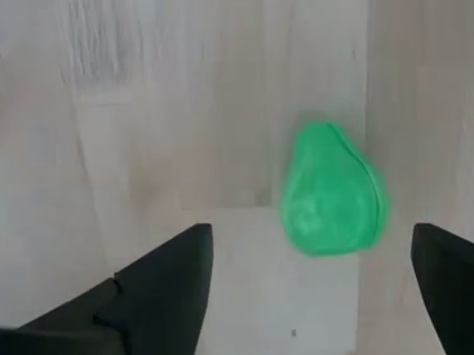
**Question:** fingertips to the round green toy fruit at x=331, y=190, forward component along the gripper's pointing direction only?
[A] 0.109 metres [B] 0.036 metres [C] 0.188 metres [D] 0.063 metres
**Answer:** D

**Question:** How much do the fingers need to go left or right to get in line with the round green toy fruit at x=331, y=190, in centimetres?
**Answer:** 1.1 centimetres right

